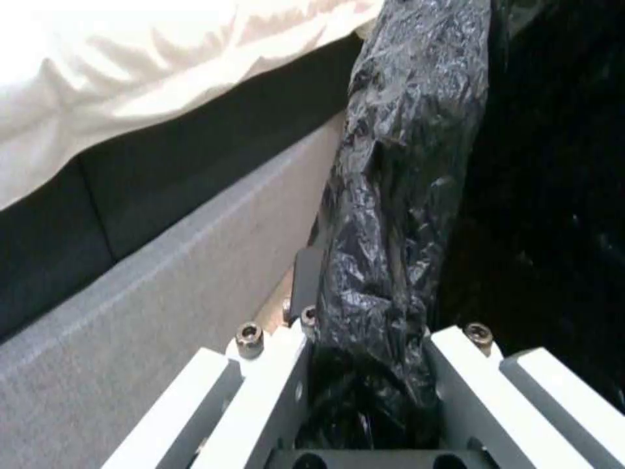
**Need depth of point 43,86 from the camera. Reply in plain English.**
Along the camera's viewing axis, point 43,86 is 23.4 cm out.

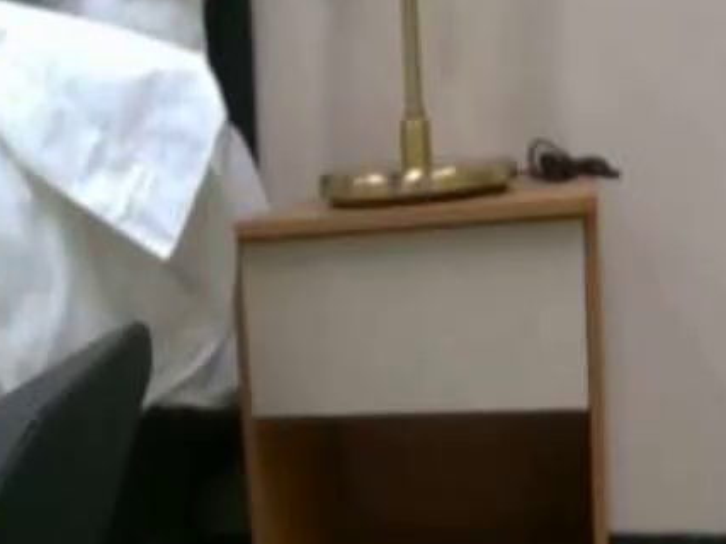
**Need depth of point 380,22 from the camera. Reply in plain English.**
Along the camera's viewing axis, point 380,22 is 117.8 cm out.

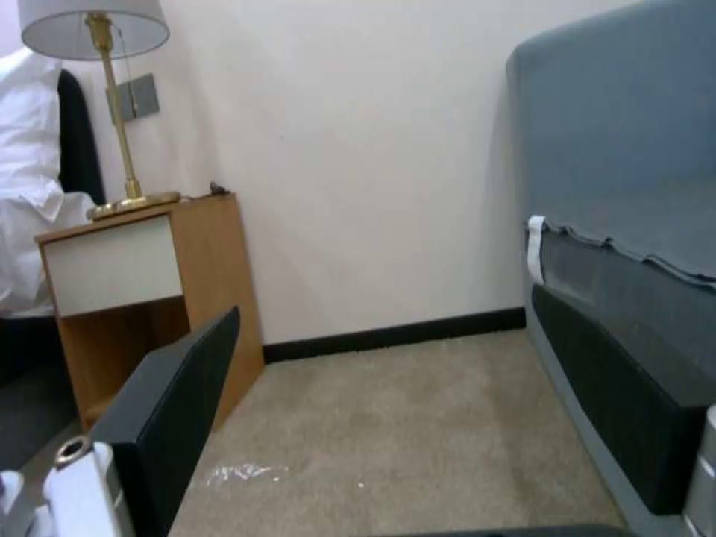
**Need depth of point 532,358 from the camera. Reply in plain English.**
Along the camera's viewing axis, point 532,358 is 91.6 cm out.

